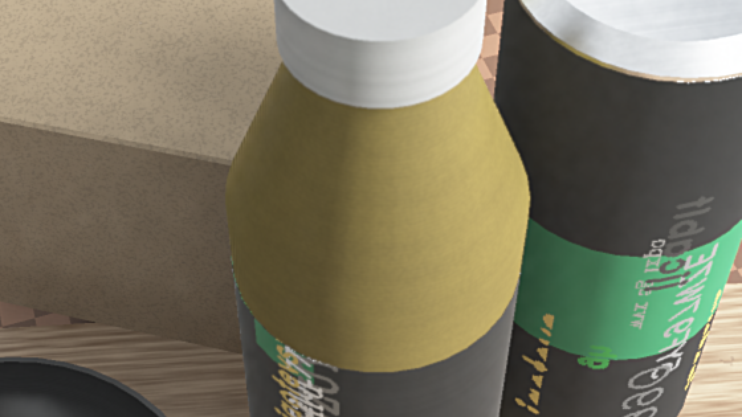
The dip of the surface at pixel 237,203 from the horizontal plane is 69 degrees.
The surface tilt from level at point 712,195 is 90 degrees.
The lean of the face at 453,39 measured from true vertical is 0 degrees.
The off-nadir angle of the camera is 38 degrees.
